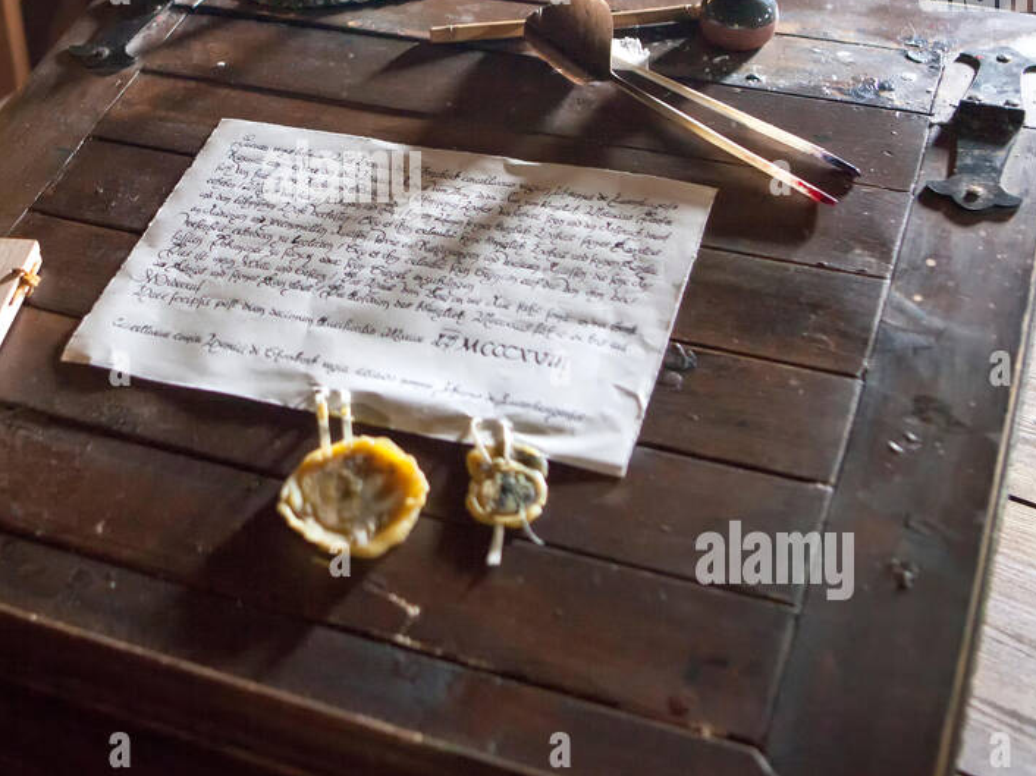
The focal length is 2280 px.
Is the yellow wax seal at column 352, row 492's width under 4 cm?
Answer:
nope
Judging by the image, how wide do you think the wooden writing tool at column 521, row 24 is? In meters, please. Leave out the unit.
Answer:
0.010
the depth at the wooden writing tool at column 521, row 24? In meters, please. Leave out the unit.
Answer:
1.346
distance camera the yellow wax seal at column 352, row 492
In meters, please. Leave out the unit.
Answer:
1.032
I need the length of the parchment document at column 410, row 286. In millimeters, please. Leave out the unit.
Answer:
316
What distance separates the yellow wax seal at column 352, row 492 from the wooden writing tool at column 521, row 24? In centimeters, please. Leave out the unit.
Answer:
41.0
